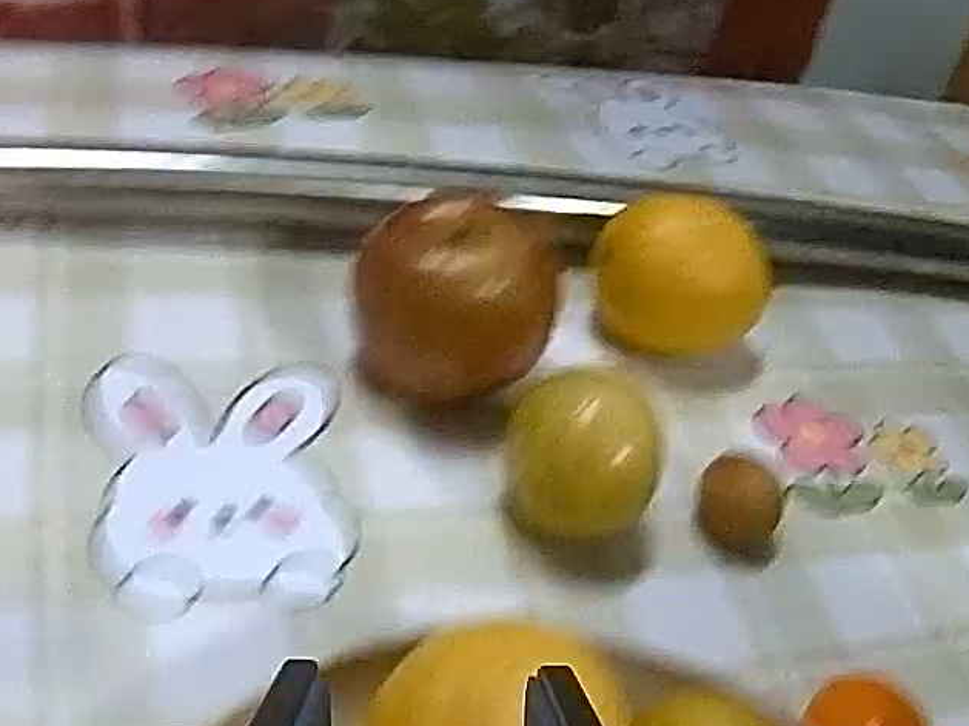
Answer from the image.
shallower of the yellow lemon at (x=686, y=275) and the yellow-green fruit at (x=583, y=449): The yellow-green fruit.
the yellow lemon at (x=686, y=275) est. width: 6.1 centimetres.
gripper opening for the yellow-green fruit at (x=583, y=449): 4.4 centimetres.
